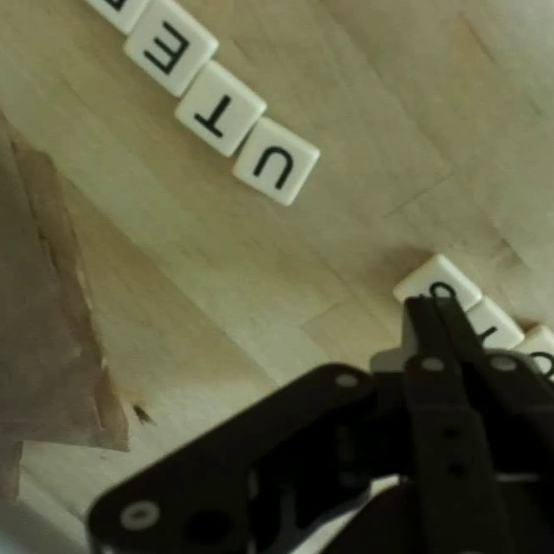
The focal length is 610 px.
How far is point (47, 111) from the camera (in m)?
0.176
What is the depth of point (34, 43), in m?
0.166
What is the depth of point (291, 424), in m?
0.106
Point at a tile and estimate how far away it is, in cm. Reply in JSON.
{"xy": [170, 47], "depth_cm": 15.6}
